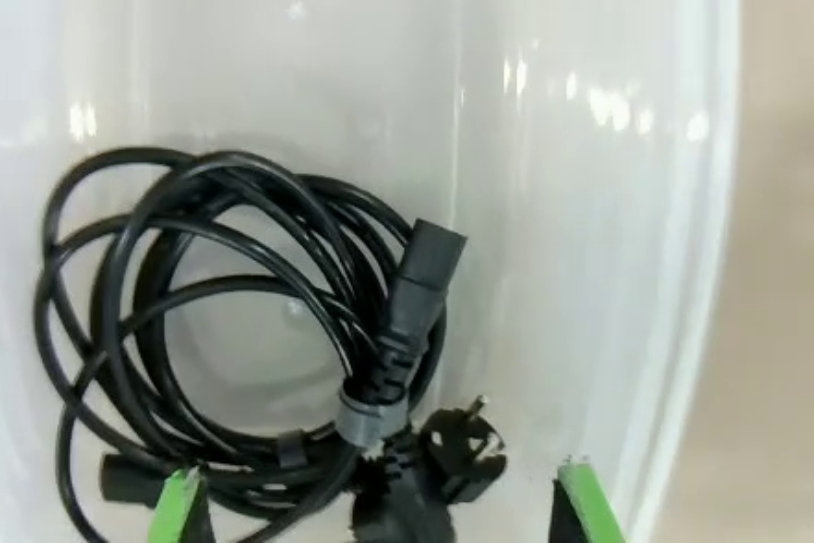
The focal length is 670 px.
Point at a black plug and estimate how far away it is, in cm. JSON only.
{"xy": [464, 446], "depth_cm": 25.3}
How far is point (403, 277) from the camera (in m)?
0.208
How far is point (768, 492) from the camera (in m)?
0.343
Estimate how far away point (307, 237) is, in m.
0.221
